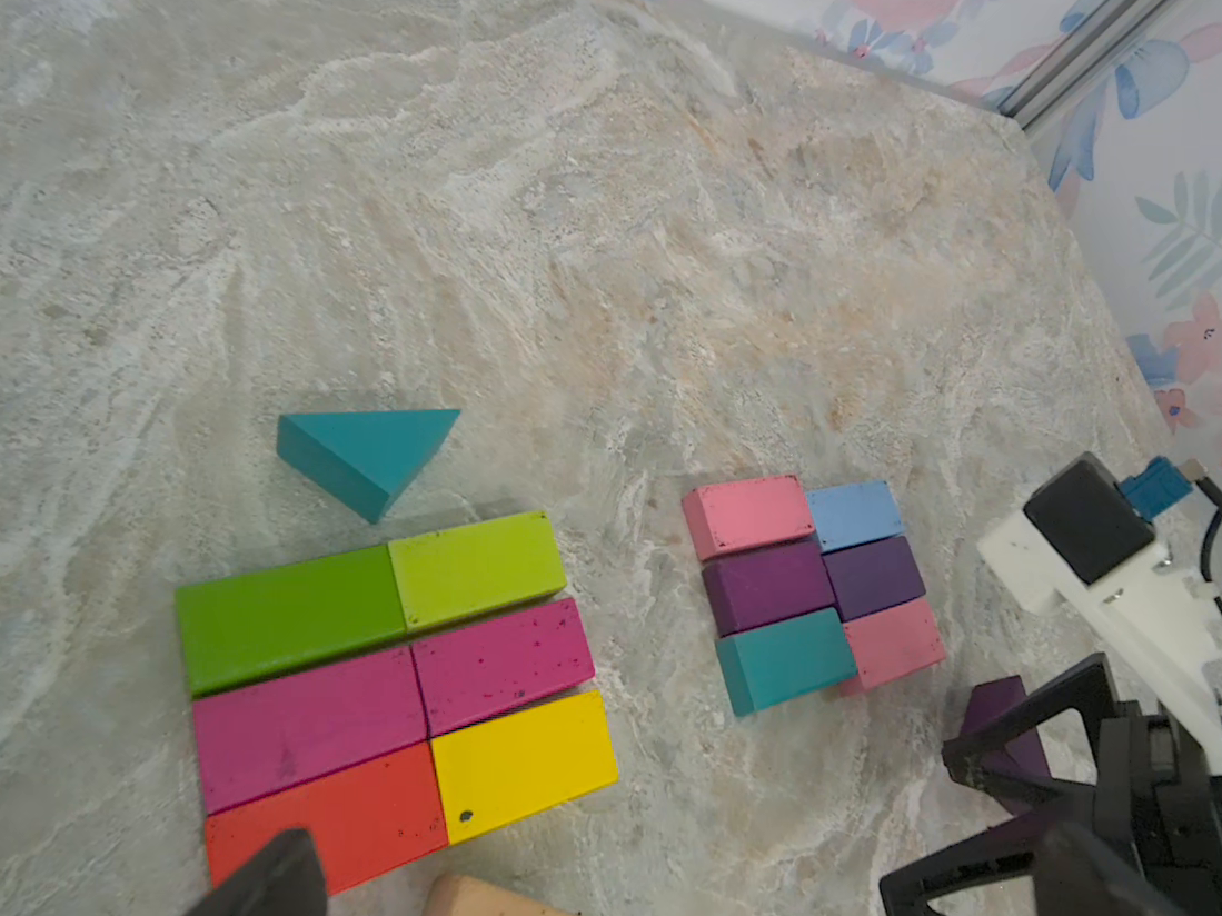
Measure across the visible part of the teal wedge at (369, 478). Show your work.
Physical size ≈ 3.7 cm
Endpoints: (368, 412), (370, 522)
Apparent size = sqrt((370 - 368)^2 + (522 - 412)^2) = 110 px
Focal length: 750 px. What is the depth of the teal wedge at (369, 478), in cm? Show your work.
Distance = focal length * physical size / apparent size = 750 * 3.7 / 110 = 25.2 cm
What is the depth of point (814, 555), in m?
0.349
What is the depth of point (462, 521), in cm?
28.4
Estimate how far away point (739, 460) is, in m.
0.368
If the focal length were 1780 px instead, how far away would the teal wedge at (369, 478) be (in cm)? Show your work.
Distance = focal length * physical size / apparent size = 1780 * 3.7 / 110 = 59.9 cm
